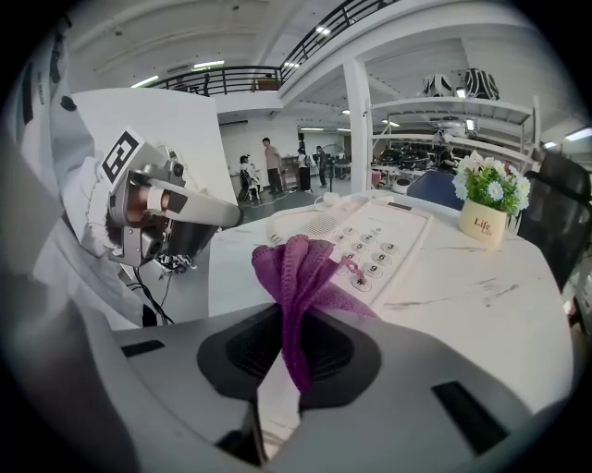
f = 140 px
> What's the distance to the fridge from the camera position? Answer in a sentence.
I can't spot any fridge.
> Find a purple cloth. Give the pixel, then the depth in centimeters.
(301, 267), 10.0 cm
